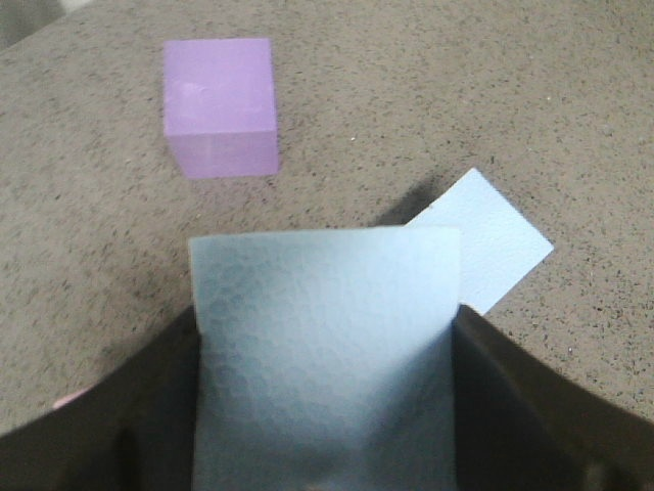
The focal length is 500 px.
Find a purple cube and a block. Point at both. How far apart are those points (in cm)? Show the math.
Purple cube: pixel (219, 86), depth ≈ 27.8 cm
Block: pixel (323, 324), depth ≈ 10.0 cm
Offset in the image plane ≈ 11.3 cm
Depth offset = 27.8 − 10.0 = 17.8 cm
Total distance = √(offset in the image plane² + depth offset²) = √(11.3² + 17.8²) = 21.1 cm
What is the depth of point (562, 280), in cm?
32.3
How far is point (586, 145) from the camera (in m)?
0.356
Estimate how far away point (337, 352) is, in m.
0.101
